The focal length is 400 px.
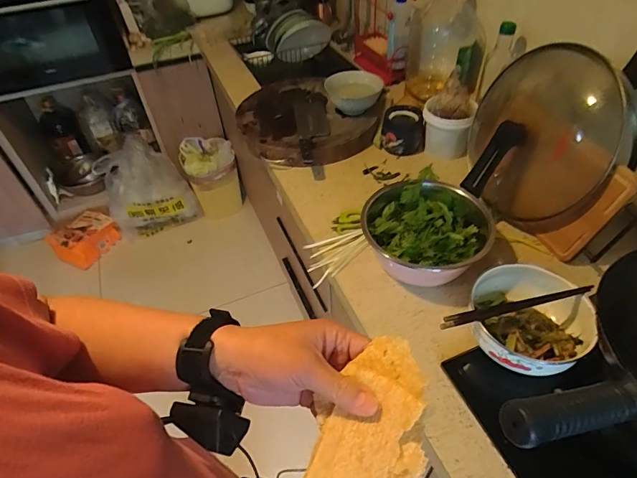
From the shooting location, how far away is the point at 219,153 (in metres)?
1.85

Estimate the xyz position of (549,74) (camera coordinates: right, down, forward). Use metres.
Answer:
(0.411, -0.293, 0.717)

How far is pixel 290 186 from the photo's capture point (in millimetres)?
965

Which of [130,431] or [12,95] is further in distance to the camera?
[12,95]

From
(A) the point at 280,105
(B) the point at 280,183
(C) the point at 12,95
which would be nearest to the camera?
(B) the point at 280,183

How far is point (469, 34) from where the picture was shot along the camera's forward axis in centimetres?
105.3

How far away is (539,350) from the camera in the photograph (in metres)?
0.59

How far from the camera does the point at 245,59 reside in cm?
149.7

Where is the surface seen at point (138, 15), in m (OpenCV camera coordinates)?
(-0.855, -1.063, 1.918)

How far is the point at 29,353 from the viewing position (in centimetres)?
29.2

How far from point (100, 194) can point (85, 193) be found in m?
0.09

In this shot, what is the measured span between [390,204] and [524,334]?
0.33 meters

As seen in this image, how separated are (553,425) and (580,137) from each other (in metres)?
0.57

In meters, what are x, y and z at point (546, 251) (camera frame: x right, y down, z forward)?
(0.445, 0.024, 0.785)

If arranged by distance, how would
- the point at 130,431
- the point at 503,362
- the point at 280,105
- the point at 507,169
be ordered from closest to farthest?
the point at 130,431 < the point at 503,362 < the point at 507,169 < the point at 280,105

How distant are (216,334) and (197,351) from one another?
0.02m

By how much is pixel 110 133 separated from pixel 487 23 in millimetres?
1909

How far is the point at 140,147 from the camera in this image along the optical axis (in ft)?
6.18

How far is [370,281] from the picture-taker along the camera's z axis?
74.9 cm

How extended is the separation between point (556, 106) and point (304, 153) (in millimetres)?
521

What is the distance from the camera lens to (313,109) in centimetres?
116.7

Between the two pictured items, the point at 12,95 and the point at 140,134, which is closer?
the point at 12,95

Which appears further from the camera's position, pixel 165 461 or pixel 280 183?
pixel 280 183
